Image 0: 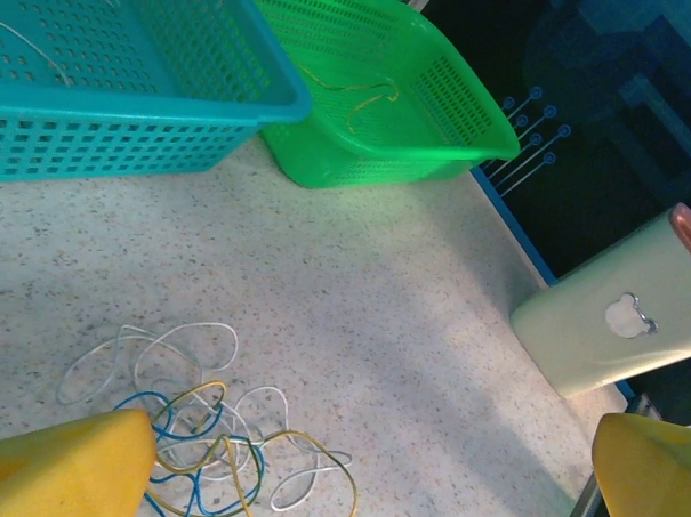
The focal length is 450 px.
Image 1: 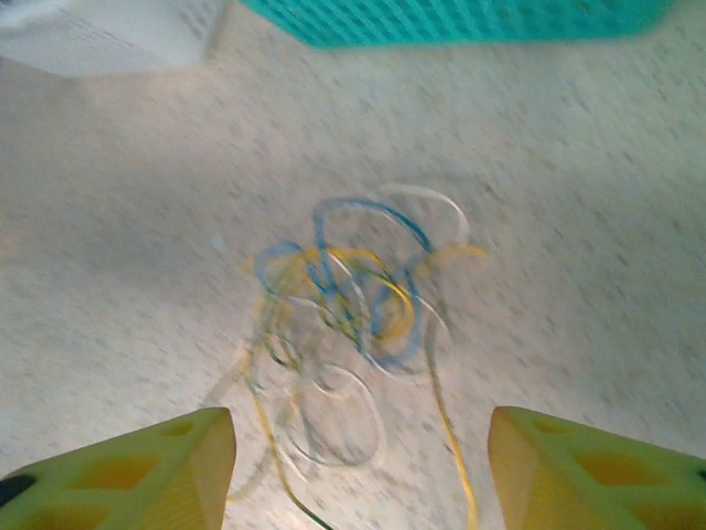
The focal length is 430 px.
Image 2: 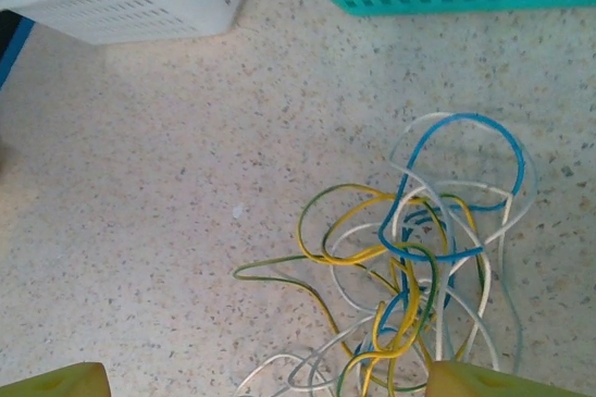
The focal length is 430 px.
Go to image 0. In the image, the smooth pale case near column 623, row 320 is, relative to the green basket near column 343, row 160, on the right.
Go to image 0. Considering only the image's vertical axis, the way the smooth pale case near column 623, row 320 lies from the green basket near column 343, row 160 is down.
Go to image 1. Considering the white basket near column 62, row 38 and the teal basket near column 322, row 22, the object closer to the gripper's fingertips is the teal basket.
